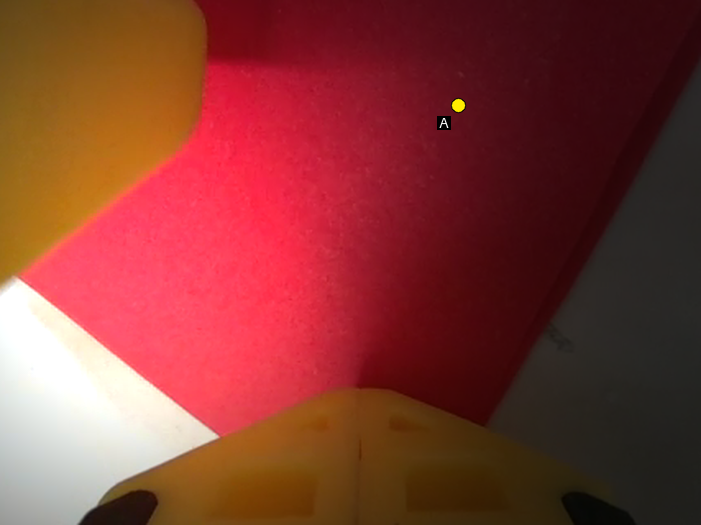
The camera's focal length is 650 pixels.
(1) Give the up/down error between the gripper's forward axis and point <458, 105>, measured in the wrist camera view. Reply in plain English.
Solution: Go 1.8 inches up.
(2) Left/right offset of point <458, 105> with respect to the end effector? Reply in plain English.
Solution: Just about 0.4 inches right.
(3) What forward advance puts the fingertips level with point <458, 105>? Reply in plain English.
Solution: About 0.2 inches, forward only.
